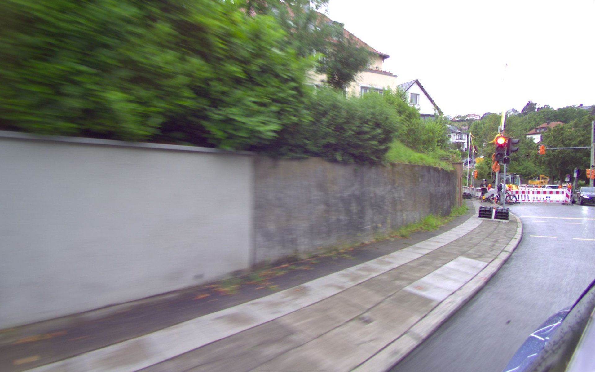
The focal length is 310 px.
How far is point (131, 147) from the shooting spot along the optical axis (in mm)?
3346

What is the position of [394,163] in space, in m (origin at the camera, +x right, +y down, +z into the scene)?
(2.62, -0.48, 7.97)

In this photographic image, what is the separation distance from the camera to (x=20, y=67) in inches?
104

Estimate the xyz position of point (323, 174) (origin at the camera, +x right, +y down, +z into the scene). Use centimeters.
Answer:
(57, -14, 579)

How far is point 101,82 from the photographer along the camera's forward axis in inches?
118

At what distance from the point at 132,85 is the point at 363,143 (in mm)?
4363

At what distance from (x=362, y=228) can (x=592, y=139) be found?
43.9m

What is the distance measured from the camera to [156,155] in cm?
352

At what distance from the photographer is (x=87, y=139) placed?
3.03 metres

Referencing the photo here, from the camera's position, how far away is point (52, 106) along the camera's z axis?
9.32 feet

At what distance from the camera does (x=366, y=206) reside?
682 cm

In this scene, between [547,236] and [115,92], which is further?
[547,236]

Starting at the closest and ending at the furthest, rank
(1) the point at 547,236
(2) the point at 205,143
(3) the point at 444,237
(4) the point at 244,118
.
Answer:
(4) the point at 244,118 < (2) the point at 205,143 < (3) the point at 444,237 < (1) the point at 547,236

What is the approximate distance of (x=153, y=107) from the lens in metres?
3.54

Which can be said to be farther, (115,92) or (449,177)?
(449,177)

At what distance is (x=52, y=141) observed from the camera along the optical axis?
9.49 feet

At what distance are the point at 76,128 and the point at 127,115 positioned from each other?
47 cm

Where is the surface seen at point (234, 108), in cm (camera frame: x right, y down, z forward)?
(-80, -96, 414)

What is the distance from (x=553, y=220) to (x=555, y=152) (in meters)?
34.6

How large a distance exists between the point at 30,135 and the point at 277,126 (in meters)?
2.75

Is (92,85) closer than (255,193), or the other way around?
(92,85)

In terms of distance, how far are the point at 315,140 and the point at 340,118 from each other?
63 centimetres

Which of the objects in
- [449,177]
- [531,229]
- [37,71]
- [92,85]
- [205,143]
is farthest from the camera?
[449,177]
